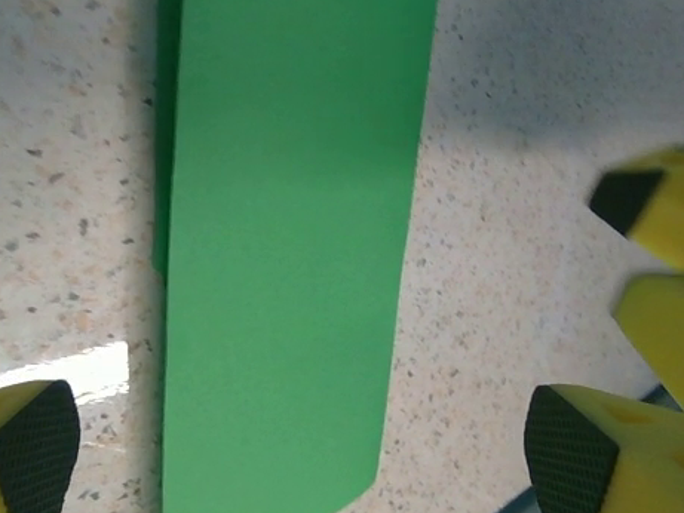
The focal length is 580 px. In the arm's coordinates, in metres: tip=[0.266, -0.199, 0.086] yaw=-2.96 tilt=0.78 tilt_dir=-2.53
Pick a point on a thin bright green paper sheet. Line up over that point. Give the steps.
Thin bright green paper sheet: at (300, 67)
Going straight down, the gripper lands at: (104, 291)
Offset right in the image ≈ 0.055 m
Offset up in the image ≈ 0.058 m
Image right, in the arm's axes = (cos(yaw), sin(yaw)) = (cos(-2.96), sin(-2.96)) = (-0.984, -0.181)
Image up, in the arm's axes = (-sin(yaw), cos(yaw)) = (0.181, -0.984)
Move = offset right × image right + offset up × image up = 0.055 × (-0.984, -0.181) + 0.058 × (0.181, -0.984) = (-0.044, -0.067) m
New position = tip + move = (0.266, -0.199) + (-0.044, -0.067) = (0.222, -0.266) m
Distance to move = √((-0.044)² + (-0.067)²) = 0.080 m
Lined up before the move (within 0.02 m)? 0.080 ≥ 0.02, so no
